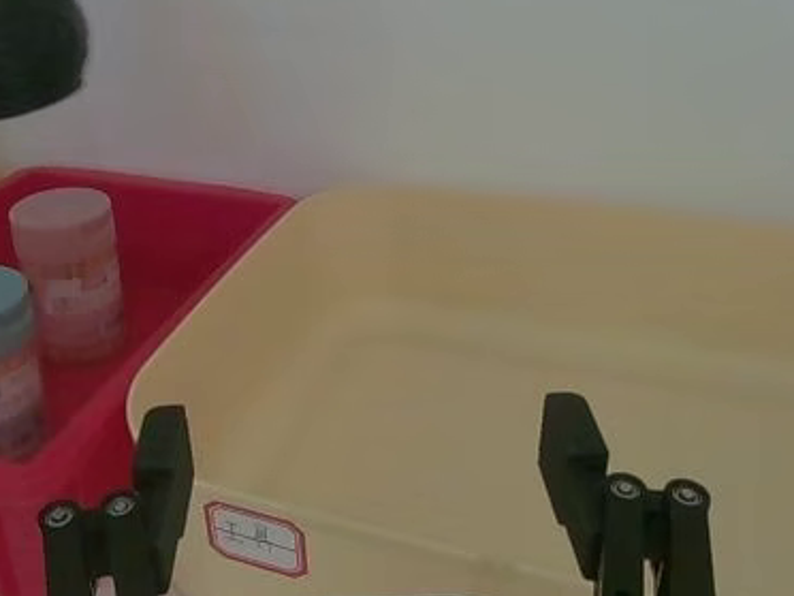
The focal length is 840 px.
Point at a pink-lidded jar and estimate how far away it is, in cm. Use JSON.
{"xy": [60, 225], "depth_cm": 39.8}
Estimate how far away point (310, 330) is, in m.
0.447
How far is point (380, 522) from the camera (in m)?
0.339
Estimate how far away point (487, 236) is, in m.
0.447
